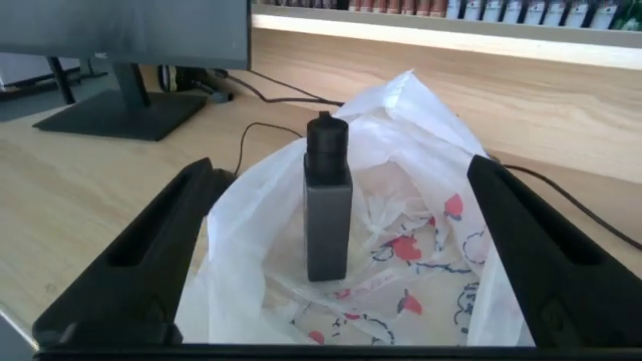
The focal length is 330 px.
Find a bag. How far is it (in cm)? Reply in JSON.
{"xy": [404, 300], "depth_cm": 25.3}
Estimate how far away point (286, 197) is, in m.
0.282
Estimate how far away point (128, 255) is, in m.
0.079
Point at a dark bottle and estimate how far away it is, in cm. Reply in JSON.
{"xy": [326, 170], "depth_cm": 21.1}
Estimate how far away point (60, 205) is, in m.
0.366
